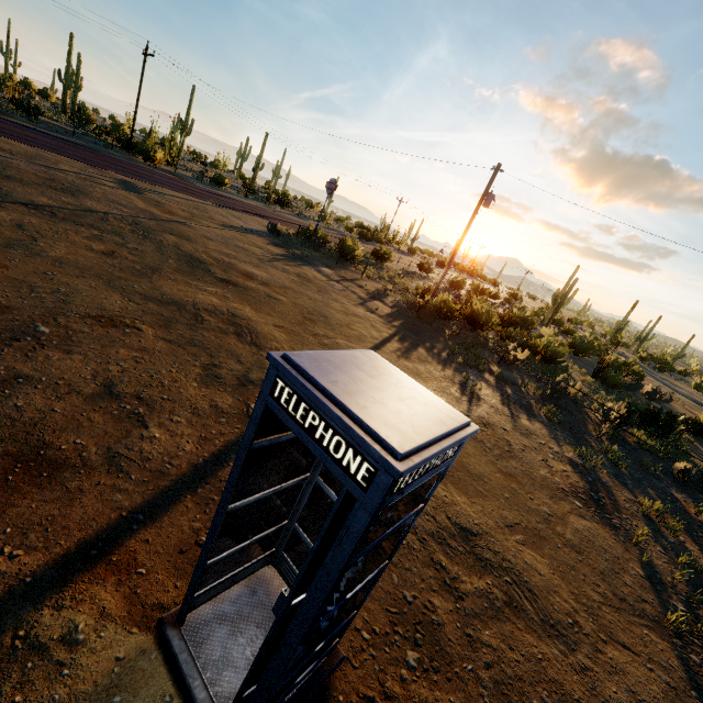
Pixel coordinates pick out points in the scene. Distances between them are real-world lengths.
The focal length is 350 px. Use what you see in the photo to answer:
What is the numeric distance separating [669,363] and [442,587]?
86.0 metres

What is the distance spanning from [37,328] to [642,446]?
731 inches

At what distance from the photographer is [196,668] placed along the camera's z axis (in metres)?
2.68

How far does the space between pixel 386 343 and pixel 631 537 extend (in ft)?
26.5

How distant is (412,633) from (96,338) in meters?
6.46

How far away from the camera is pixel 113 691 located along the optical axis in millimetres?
2514

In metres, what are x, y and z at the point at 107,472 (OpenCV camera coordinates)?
(-2.77, 1.38, 3.99)

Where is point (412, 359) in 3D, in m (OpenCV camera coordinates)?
(2.09, 0.28, 12.07)

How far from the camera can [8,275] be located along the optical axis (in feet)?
22.4

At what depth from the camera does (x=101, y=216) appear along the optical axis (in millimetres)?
12078

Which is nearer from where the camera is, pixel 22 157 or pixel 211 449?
pixel 211 449

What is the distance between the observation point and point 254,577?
3439 millimetres

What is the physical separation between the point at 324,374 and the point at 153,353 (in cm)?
554

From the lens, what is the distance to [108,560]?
3215 millimetres

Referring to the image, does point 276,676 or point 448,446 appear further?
point 276,676

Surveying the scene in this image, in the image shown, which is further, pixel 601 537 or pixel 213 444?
pixel 601 537

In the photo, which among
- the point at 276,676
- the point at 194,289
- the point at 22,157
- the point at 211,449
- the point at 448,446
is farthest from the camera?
the point at 22,157

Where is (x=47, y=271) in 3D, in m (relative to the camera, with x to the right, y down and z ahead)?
(-6.49, -1.70, 7.52)

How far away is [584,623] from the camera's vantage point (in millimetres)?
4816

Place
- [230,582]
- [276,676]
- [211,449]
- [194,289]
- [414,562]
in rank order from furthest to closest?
[194,289] → [211,449] → [414,562] → [230,582] → [276,676]

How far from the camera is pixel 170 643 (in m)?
2.76

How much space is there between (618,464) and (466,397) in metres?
5.00

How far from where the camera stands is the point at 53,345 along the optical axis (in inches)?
218
